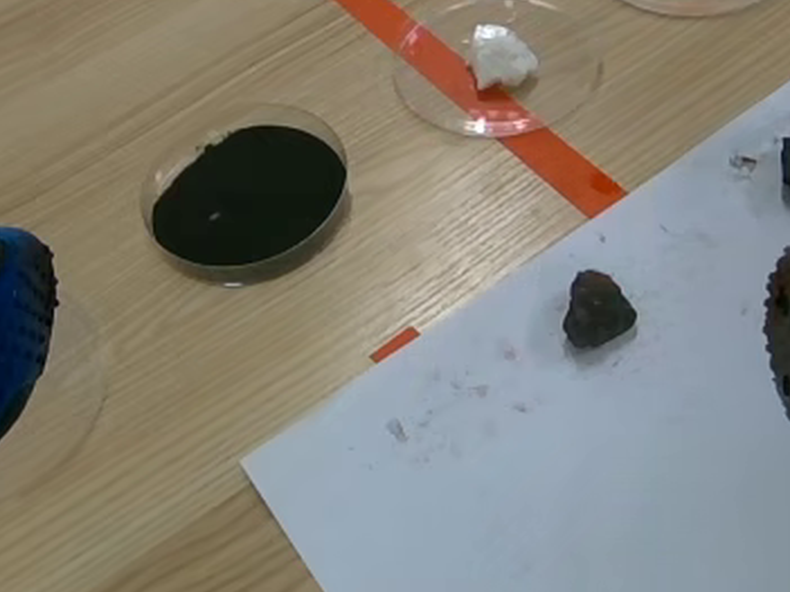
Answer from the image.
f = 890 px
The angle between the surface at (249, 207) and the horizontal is 3 deg.
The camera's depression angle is 57 deg.
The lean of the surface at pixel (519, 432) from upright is 89 deg.
